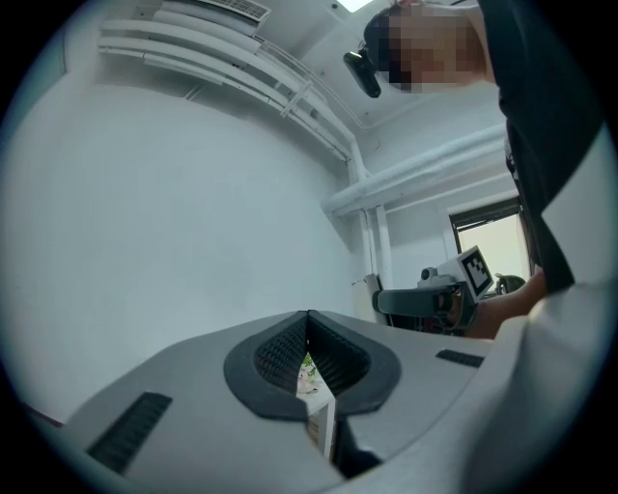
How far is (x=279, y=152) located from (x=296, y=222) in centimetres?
72.2

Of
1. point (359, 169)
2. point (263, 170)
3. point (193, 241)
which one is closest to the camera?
point (193, 241)

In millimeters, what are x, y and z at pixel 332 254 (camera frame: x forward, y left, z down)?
(1495, -246, 89)

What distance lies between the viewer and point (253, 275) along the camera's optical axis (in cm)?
90.7

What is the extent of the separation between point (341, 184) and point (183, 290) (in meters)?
1.938

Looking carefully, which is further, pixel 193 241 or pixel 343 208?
pixel 343 208

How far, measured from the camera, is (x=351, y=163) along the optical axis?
1597 mm

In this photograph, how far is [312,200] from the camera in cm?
144.2

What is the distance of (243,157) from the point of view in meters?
0.995

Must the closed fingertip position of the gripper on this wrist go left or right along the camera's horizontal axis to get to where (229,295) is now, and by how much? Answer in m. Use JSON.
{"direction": "left", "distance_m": 0.479}

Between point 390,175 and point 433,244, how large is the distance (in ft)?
2.496

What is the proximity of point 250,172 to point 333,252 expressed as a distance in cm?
108.0

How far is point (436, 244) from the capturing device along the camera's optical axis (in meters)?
1.093

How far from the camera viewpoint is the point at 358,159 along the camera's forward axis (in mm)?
1263

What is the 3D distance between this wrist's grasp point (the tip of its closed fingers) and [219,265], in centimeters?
85.5

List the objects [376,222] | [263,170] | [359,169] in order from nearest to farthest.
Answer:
[263,170] < [359,169] < [376,222]

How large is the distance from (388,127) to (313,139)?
980mm

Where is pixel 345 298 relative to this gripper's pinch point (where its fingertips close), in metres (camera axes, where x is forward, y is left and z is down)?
(1.393, -0.385, 0.522)

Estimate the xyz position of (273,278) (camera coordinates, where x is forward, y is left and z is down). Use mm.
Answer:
(1000, 248, 232)

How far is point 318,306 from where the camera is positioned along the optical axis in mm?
1226

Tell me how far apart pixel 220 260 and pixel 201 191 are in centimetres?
45.5

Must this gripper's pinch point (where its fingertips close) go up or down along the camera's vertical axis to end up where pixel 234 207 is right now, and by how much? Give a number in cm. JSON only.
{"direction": "up", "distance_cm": 30.7}

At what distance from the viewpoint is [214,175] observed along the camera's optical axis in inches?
32.60

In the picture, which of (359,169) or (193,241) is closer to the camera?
(193,241)

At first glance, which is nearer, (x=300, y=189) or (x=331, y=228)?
(x=300, y=189)

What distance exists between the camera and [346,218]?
1.805 meters

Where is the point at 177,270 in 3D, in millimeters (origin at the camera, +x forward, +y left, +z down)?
(607, 691, 132)
